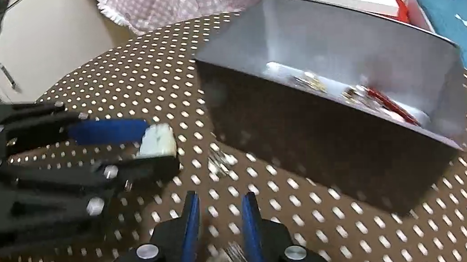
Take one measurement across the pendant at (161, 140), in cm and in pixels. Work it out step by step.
Actual size ~ 2.4 cm
Edge pixels: (141, 140), (175, 140)
Size in pixels = 175 - 141 = 34 px
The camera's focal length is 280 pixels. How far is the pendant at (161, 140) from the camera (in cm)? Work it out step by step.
Depth = focal length * actual size / size in pixels = 280 * 2.4 / 34 = 19.8 cm
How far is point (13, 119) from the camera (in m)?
0.145
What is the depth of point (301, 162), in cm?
15.2
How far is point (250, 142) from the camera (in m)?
0.169
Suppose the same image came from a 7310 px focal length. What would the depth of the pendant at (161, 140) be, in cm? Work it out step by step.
Depth = focal length * actual size / size in pixels = 7310 * 2.4 / 34 = 516.0 cm
